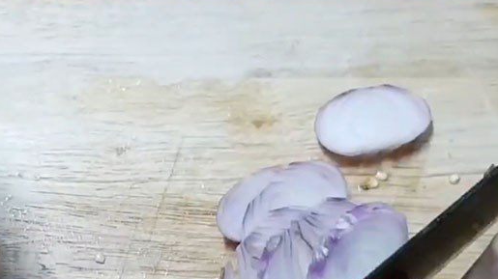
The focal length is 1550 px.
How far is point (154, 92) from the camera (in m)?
0.63
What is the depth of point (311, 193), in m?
0.61
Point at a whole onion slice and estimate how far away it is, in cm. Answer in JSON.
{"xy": [372, 121], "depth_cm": 61.9}
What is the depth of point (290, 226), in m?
0.60
